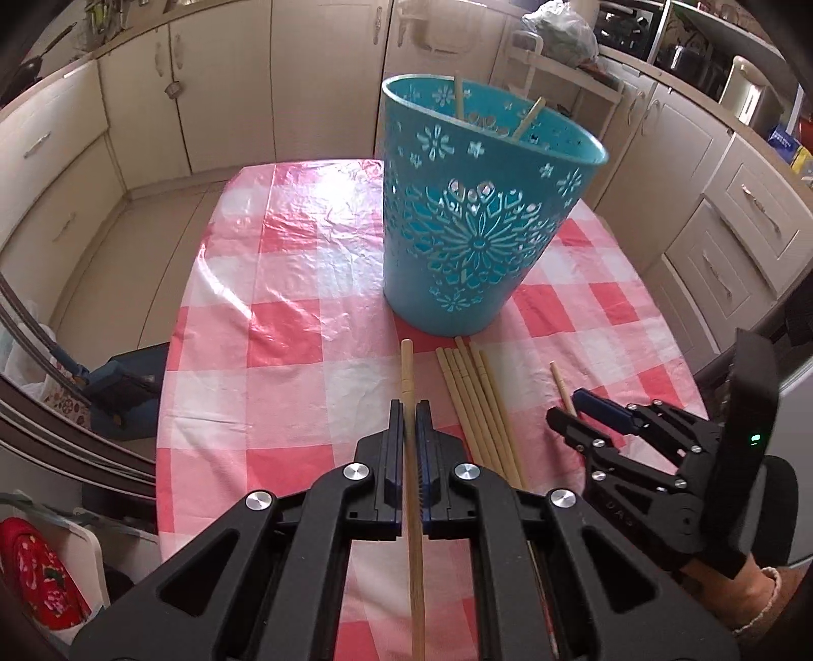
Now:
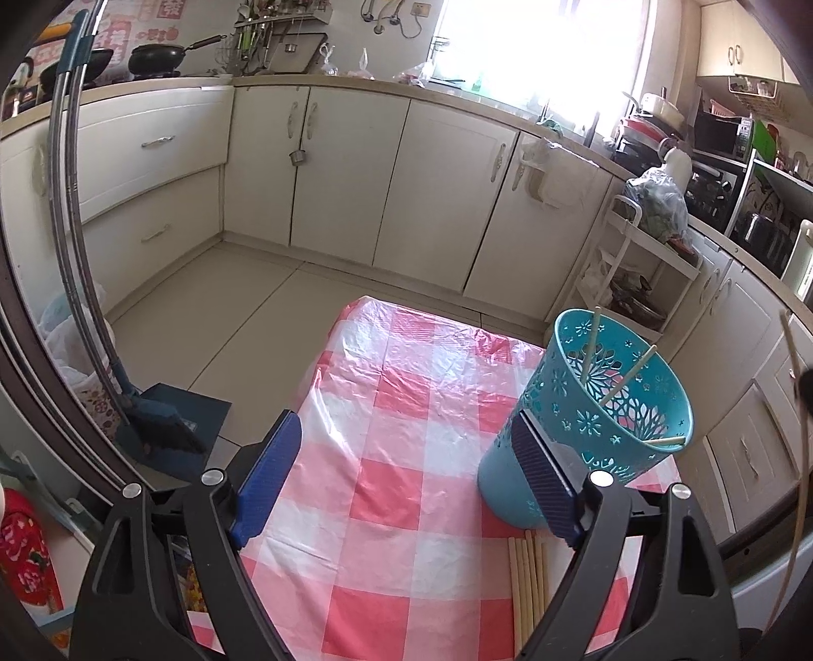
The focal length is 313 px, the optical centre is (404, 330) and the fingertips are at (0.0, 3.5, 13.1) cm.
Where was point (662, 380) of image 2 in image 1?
[561, 132]
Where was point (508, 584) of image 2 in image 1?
[450, 404]
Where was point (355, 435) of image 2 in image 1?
[242, 285]
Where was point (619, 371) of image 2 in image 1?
[495, 125]
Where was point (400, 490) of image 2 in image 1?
[296, 324]
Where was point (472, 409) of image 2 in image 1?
[366, 227]
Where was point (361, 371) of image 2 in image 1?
[242, 227]
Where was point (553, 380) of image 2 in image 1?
[387, 122]
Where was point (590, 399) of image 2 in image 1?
[423, 113]
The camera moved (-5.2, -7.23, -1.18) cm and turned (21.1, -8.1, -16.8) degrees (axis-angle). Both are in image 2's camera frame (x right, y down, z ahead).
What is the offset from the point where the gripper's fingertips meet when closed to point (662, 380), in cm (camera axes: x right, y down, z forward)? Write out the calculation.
Same point in image 1: (561, 132)
Lens distortion: too large to triangulate
Estimated depth ≈ 18.6 cm
Right of the camera ≈ 20.8 cm
Down from the camera ≈ 4.0 cm
From the fingertips = (right, down, depth) - fingertips = (20.8, 4.0, 18.6) - (0.0, 3.5, 13.1) = (20.8, 0.5, 5.5) cm
Would the fingertips close on that exact spot? no
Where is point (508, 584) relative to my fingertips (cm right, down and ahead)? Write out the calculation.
Same point in image 1: (450, 404)
Lens distortion: too large to triangulate
Estimated depth ≈ 17.7 cm
Right of the camera ≈ 8.3 cm
Down from the camera ≈ 20.2 cm
From the fingertips = (right, down, depth) - fingertips = (8.3, 20.2, 17.7) - (0.0, 3.5, 13.1) = (8.3, 16.7, 4.6) cm
Would the fingertips close on that exact spot? no
